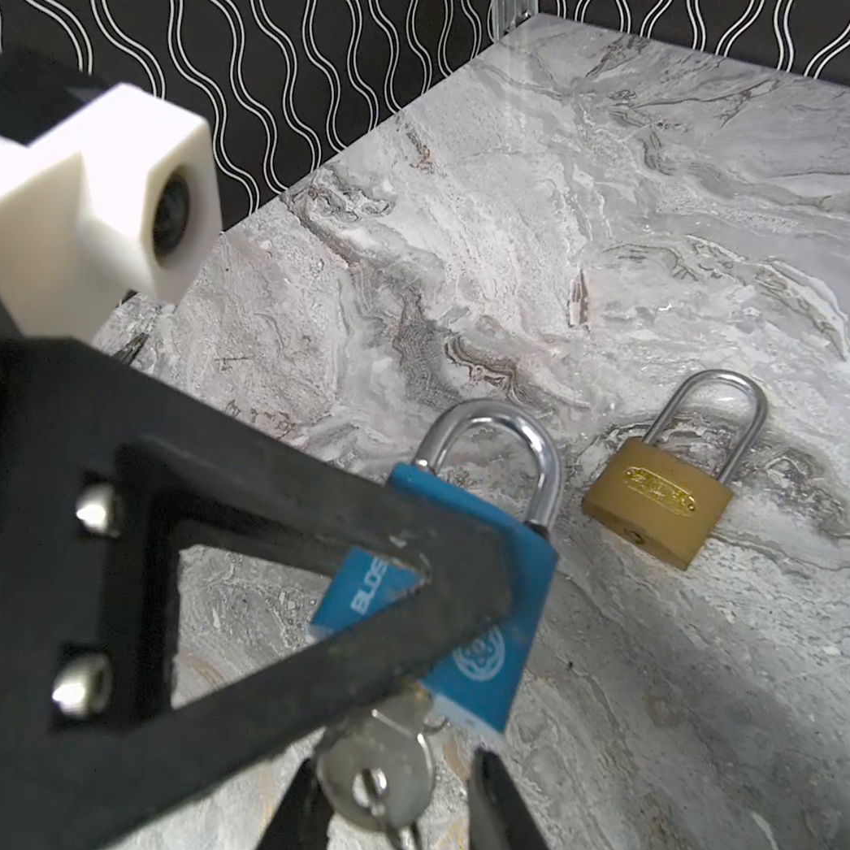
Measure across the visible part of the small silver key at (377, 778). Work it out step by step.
True span ~ 1.9 cm
Edges: (319, 782), (435, 775)
Apparent span = sqrt((435 - 319)**2 + (782 - 775)**2) = 116 px
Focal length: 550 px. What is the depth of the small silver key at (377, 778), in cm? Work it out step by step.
Distance = focal length * true span / apparent span = 550 * 1.9 / 116 = 9.0 cm
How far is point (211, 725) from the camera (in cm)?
6.4
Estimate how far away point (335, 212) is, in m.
0.47
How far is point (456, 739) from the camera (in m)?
0.25
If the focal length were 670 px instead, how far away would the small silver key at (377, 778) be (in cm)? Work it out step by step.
Distance = focal length * true span / apparent span = 670 * 1.9 / 116 = 11.0 cm
